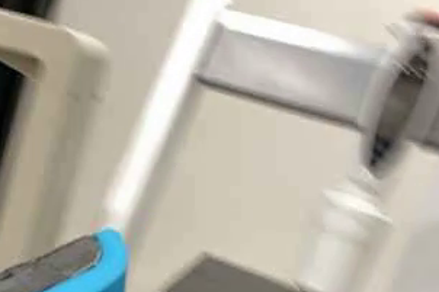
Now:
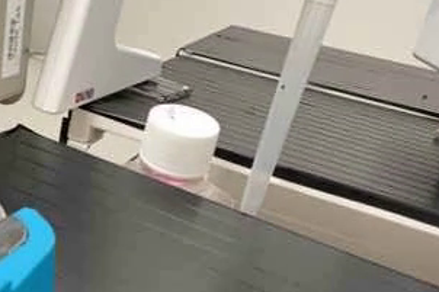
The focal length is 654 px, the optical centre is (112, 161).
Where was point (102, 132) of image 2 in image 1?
out of view
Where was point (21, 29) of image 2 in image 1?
out of view
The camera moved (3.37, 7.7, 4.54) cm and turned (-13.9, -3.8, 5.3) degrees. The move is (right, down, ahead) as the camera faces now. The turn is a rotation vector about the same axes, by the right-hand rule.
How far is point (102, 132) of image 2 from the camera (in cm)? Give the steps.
Match in image 1: out of view, so can't triangulate
Depth by eye ~ 42.5 cm
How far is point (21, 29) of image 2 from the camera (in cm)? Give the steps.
Match in image 1: out of view, so can't triangulate
Depth by eye ~ 38.6 cm
